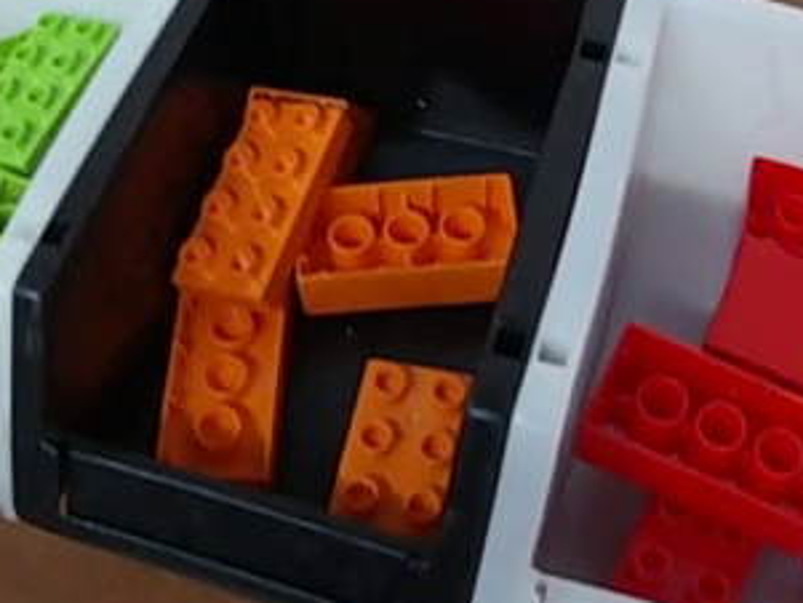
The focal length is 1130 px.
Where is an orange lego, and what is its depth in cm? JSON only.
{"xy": [398, 244], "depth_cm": 32.0}
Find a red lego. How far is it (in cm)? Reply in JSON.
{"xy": [708, 436], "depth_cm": 26.1}
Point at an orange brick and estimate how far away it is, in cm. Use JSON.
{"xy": [278, 172], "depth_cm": 31.1}
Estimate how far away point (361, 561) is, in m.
0.254
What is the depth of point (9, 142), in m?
0.334
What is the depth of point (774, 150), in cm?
30.5
